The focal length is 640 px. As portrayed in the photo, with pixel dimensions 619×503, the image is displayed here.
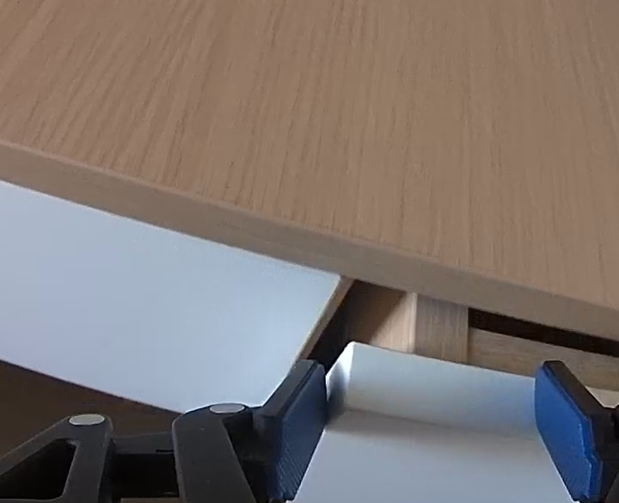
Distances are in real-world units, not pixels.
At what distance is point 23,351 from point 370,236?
182 mm

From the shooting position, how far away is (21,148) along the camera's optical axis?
14.3 cm

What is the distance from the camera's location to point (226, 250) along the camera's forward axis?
0.163 meters

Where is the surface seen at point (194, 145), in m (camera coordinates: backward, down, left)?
(-0.156, -0.026, 0.029)

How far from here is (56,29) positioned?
16.3 cm

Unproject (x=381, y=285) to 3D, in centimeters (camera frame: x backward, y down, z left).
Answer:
(-16.9, 0.9, -1.9)

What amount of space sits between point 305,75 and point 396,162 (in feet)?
0.122

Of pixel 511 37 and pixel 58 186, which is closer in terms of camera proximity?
pixel 58 186

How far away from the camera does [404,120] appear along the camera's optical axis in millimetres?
178

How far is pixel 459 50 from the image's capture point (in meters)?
0.202

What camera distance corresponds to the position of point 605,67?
0.221 m

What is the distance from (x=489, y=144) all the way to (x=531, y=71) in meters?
0.046

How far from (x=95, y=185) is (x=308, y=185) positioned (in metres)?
0.053

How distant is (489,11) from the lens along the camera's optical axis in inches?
8.60

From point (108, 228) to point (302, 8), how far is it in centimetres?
9.0

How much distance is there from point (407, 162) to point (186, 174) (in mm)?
60

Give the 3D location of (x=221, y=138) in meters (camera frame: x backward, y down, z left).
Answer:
(-0.159, -0.028, 0.023)

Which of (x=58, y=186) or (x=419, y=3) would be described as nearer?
(x=58, y=186)

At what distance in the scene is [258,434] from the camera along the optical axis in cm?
10.5

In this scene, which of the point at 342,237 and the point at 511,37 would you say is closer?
the point at 342,237

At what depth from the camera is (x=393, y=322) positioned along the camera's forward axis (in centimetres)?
17.3
